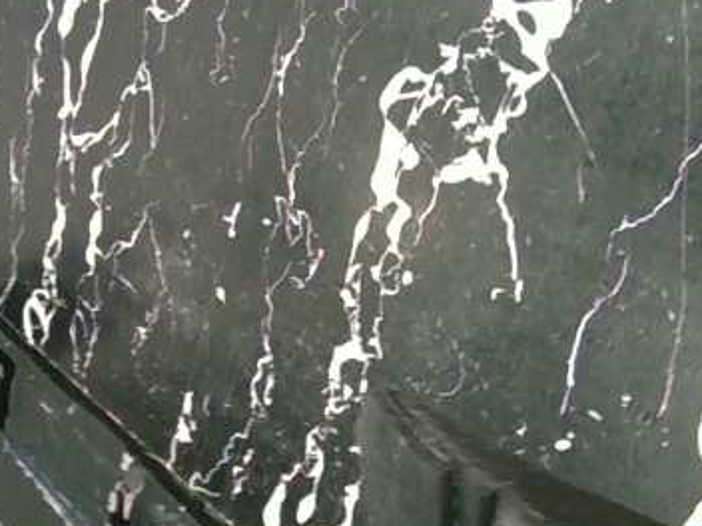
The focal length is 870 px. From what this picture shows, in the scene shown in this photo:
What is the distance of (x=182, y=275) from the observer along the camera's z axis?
0.398 m

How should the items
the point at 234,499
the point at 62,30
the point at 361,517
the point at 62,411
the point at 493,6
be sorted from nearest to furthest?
the point at 493,6
the point at 361,517
the point at 234,499
the point at 62,30
the point at 62,411

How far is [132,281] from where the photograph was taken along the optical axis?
0.423 m

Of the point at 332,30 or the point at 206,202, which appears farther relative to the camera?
the point at 206,202

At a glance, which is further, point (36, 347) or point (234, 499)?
point (36, 347)

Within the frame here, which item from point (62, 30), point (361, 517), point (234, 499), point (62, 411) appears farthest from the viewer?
point (62, 411)

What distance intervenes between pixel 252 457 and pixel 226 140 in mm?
140

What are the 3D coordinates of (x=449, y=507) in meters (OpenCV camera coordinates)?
(0.011, 0.028, 0.100)

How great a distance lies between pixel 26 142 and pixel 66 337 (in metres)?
0.114

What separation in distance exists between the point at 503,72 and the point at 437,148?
3.3 cm

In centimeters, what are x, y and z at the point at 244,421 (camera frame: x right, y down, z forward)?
(-4.8, 7.0, 37.9)

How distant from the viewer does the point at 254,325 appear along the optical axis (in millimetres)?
373

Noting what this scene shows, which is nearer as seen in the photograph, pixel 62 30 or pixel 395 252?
pixel 395 252

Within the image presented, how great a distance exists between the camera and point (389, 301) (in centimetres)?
33.0

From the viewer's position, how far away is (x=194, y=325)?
39.7cm

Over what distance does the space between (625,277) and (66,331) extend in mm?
302

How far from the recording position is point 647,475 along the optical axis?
27.6 centimetres

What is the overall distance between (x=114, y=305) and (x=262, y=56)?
155 mm

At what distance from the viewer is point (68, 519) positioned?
47.3 cm

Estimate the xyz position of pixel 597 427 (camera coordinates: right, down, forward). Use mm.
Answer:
(75, 52, 285)

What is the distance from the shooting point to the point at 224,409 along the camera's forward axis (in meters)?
0.387

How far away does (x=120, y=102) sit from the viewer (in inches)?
16.52

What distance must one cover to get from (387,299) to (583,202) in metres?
0.080
